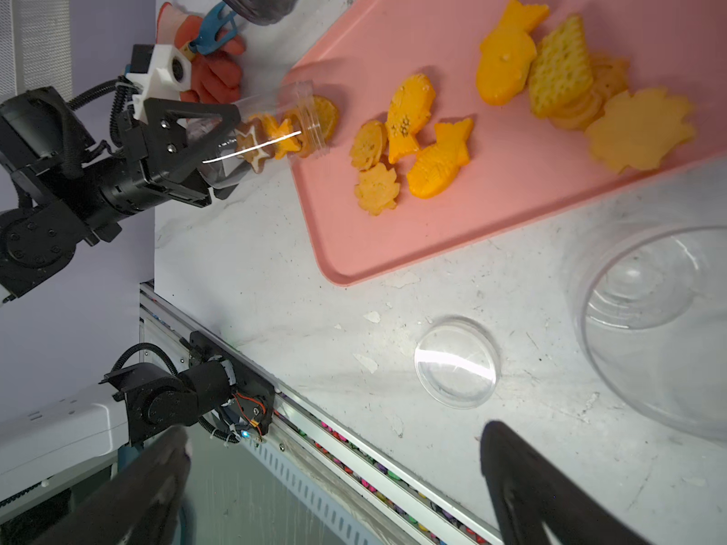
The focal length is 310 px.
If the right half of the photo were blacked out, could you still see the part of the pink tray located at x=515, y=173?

no

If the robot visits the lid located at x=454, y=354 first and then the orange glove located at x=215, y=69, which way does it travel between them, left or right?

left

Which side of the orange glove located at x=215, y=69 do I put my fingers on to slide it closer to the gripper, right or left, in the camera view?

left

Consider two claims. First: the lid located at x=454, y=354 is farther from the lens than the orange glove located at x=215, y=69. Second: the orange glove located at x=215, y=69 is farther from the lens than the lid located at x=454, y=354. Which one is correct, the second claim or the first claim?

the second claim

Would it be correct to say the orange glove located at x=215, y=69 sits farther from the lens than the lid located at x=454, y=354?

yes

